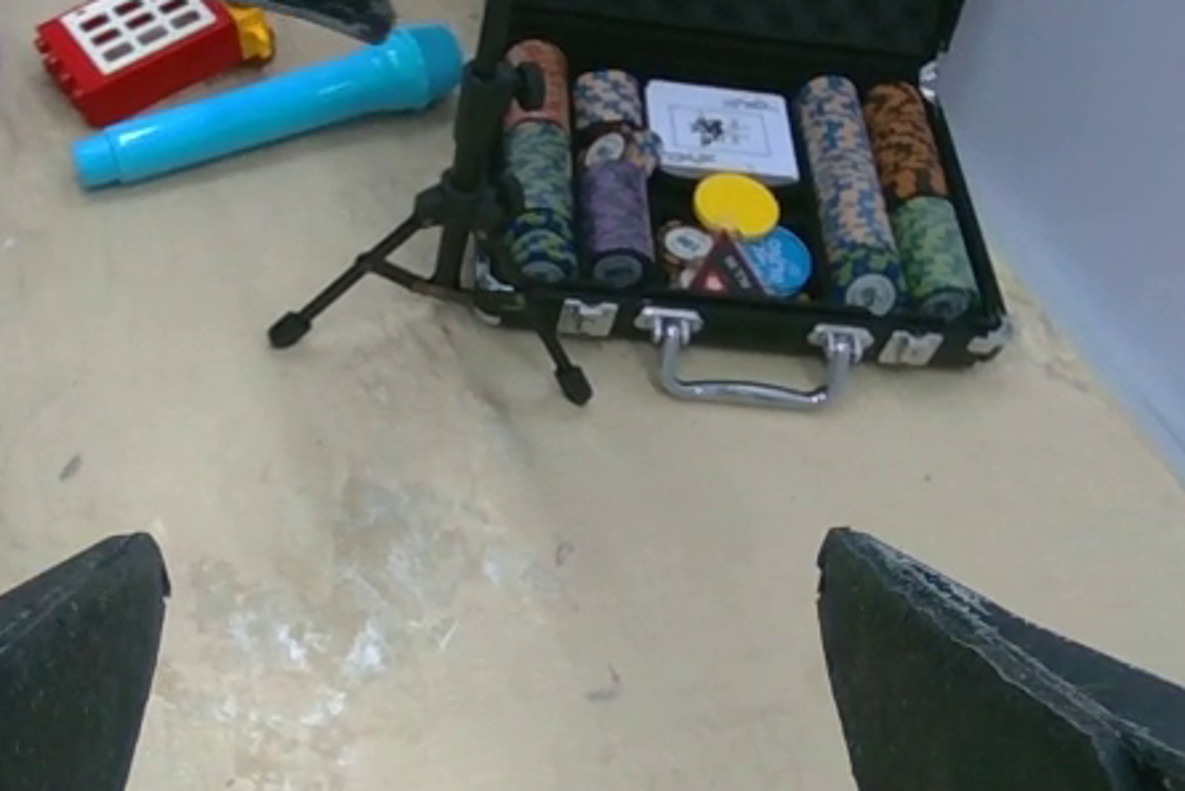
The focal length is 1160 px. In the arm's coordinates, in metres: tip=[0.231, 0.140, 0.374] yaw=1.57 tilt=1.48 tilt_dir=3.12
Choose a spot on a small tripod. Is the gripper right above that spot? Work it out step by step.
Small tripod: at (472, 201)
Spot straight below the gripper: below the image
Error right in the image ≈ 0.028 m
Error up in the image ≈ 0.355 m
Image right, in the arm's axes = (cos(yaw), sin(yaw)) = (cos(1.57), sin(1.57)) = (0.001, 1.000)
Image up, in the arm's axes = (-sin(yaw), cos(yaw)) = (-1.000, 0.001)
Move = error right * image right + error up * image up = 0.028 * (0.001, 1.000) + 0.355 * (-1.000, 0.001) = (-0.355, 0.028) m
Target = tip + move = (0.231, 0.140) + (-0.355, 0.028) = (-0.124, 0.168) m
Length of the move = sqrt((-0.355)^2 + 0.028^2) = 0.356 m
Lined up (within 0.02 m)? 0.356 >= 0.02, so no
